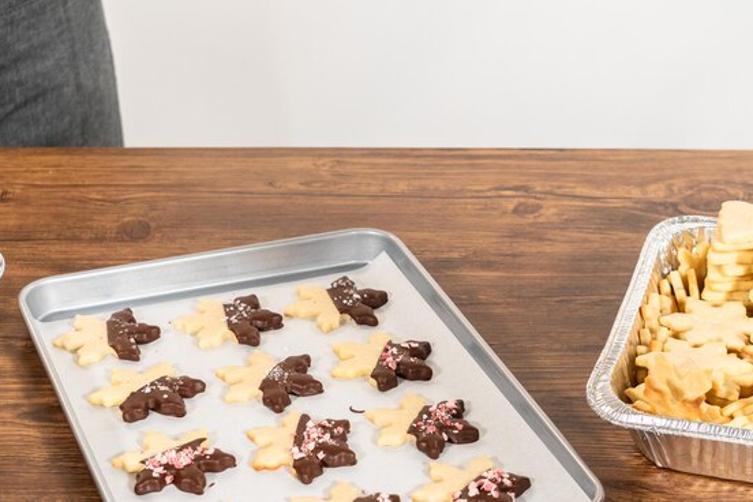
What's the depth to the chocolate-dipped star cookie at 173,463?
130.5 cm
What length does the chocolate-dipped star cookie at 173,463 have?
8.2 cm
